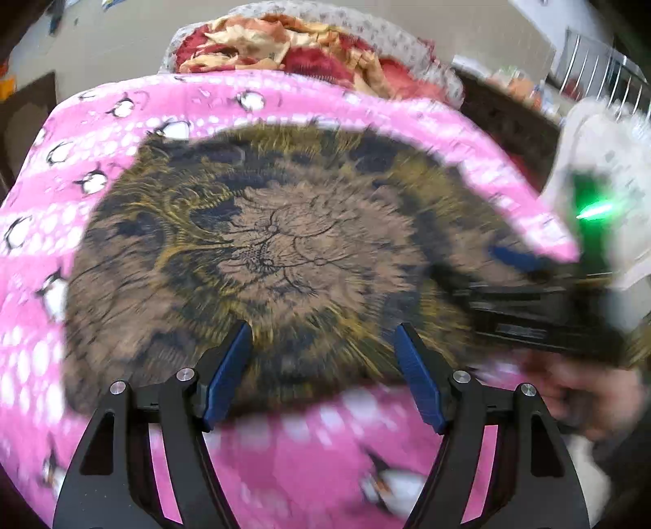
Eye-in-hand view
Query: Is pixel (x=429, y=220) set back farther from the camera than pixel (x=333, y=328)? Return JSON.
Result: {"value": true}
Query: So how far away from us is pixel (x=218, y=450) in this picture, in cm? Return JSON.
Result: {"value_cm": 9}
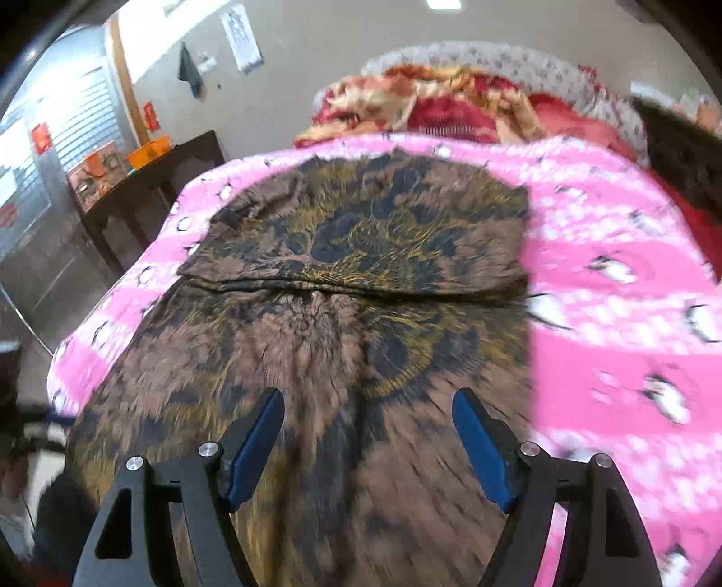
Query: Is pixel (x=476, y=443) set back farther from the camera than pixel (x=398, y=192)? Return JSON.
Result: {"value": false}
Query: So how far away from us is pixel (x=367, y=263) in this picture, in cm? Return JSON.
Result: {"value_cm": 25}
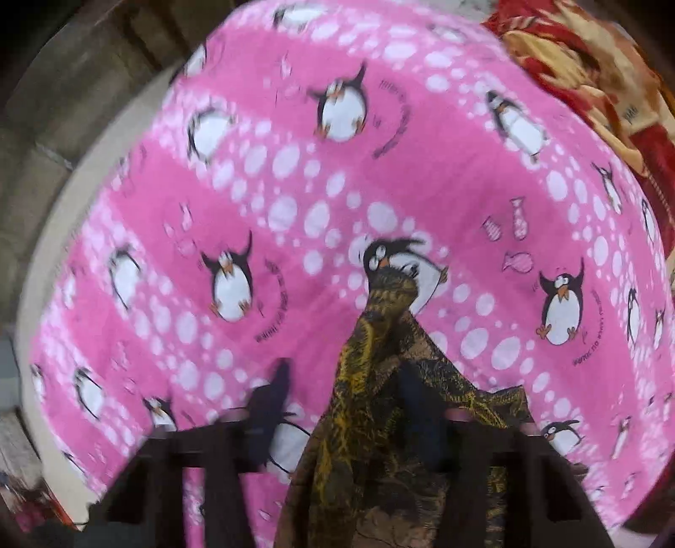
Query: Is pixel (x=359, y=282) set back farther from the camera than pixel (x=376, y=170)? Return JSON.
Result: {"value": true}
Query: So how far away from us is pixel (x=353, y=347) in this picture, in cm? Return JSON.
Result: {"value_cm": 12}
